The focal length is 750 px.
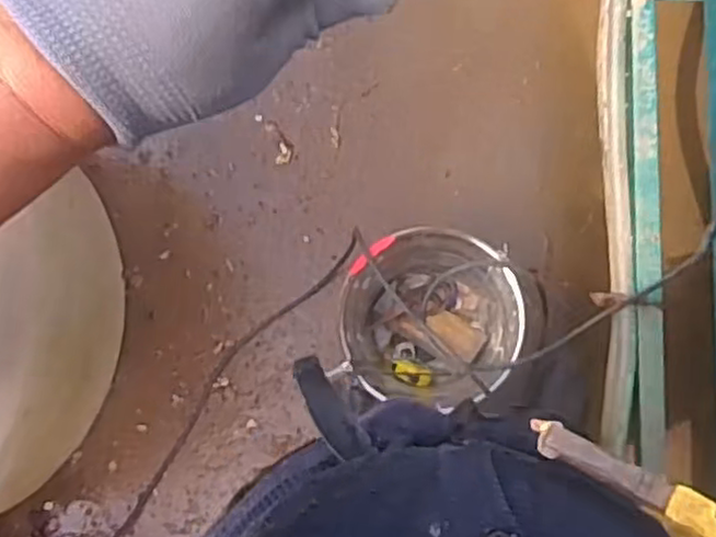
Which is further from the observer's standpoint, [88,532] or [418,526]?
[88,532]

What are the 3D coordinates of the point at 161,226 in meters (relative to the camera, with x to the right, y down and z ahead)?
(-0.417, -0.089, 1.583)

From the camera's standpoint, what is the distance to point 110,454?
153.0cm

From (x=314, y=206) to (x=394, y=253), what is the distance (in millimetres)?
282

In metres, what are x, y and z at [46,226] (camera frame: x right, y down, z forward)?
(-0.478, -0.065, 1.144)

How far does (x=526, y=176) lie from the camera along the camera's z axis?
1.573m

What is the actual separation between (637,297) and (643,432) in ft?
0.696

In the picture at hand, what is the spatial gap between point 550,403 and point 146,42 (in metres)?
1.318

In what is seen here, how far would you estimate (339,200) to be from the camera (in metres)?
1.578

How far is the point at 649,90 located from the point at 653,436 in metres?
0.553

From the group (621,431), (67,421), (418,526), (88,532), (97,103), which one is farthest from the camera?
(88,532)

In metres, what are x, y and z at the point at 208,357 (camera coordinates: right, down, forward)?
(-0.311, 0.186, 1.553)

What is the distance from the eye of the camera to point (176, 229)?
5.183ft

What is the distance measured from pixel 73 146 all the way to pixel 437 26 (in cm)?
140.9

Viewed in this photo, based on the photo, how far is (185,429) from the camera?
1.539m

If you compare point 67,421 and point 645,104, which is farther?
point 67,421

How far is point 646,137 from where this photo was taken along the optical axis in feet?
3.940

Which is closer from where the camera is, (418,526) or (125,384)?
(418,526)

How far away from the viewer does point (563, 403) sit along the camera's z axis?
144.6 centimetres

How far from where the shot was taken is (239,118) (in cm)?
158.2

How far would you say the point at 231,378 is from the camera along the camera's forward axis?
1544 mm

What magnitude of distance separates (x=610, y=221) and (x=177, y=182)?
877 mm

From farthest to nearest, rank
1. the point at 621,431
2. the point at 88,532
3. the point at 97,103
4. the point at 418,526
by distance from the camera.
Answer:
the point at 88,532
the point at 621,431
the point at 418,526
the point at 97,103
